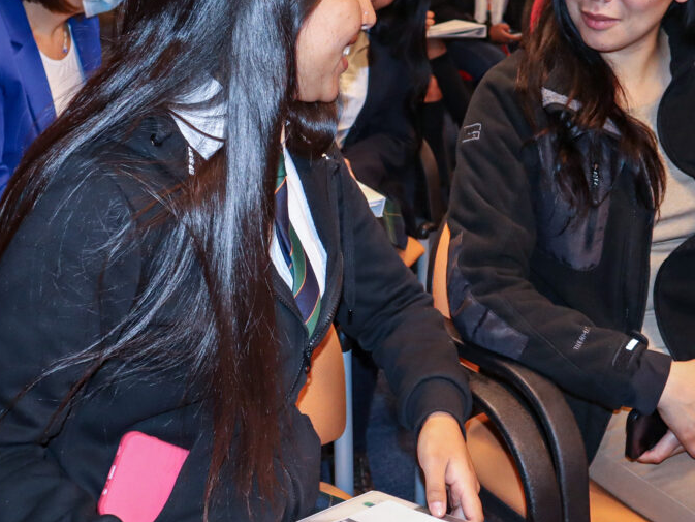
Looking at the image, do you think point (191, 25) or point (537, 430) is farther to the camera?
point (537, 430)

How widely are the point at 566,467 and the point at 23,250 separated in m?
0.72

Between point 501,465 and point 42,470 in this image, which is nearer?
point 42,470

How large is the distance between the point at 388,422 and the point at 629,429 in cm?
123

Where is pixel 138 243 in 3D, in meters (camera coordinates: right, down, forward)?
(-0.21, -0.02, 1.07)

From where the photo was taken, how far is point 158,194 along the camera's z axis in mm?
1051

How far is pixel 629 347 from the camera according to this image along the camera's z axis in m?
1.50

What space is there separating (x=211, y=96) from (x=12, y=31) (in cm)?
121

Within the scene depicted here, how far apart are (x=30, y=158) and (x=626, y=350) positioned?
859mm

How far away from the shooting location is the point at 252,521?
1.19 m

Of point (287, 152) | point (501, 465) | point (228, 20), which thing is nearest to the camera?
point (228, 20)

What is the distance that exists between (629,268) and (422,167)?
1.18 m

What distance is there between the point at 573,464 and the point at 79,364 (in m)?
0.64

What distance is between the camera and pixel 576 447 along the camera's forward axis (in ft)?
4.46

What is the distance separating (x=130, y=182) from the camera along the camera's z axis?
1053 millimetres

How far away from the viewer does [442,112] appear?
373 cm

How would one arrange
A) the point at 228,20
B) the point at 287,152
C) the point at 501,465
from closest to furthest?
1. the point at 228,20
2. the point at 287,152
3. the point at 501,465

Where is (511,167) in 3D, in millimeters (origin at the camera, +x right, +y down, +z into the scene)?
(250, -141, 1591)

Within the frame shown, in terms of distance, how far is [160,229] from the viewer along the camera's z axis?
3.52ft

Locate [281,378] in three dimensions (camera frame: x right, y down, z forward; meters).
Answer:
(-0.07, 0.13, 1.18)

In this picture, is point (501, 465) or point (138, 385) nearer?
point (138, 385)

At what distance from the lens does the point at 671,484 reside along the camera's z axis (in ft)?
4.92

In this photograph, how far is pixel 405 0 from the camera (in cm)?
278
